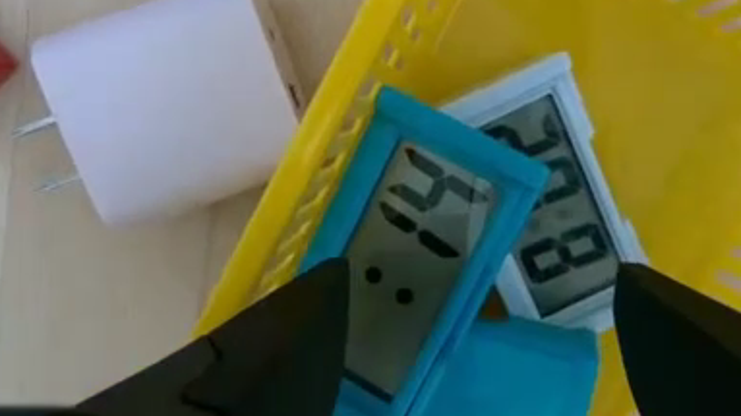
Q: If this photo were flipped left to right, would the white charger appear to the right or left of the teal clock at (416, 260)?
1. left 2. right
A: 2. right
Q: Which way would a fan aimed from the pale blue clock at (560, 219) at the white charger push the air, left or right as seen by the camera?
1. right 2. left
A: 2. left
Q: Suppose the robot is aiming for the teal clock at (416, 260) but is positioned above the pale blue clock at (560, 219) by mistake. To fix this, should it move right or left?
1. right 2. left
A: 2. left
